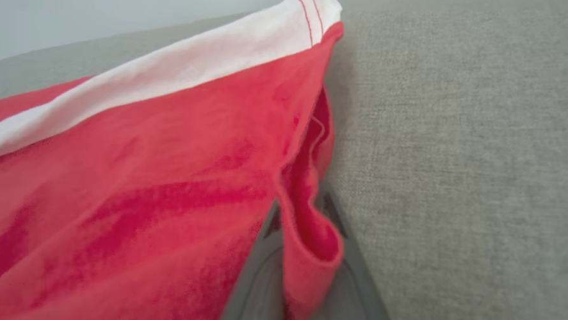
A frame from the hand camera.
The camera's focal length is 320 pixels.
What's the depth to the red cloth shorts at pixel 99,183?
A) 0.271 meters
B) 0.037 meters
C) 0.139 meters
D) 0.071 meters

C

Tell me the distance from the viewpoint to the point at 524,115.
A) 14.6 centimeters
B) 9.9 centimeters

B

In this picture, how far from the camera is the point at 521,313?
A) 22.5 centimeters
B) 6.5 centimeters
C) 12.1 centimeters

B

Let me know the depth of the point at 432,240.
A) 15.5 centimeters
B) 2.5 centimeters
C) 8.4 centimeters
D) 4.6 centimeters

C

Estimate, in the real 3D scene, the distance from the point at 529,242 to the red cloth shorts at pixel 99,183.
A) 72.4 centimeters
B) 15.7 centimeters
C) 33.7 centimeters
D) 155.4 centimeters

B

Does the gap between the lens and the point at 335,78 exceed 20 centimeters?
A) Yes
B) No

B

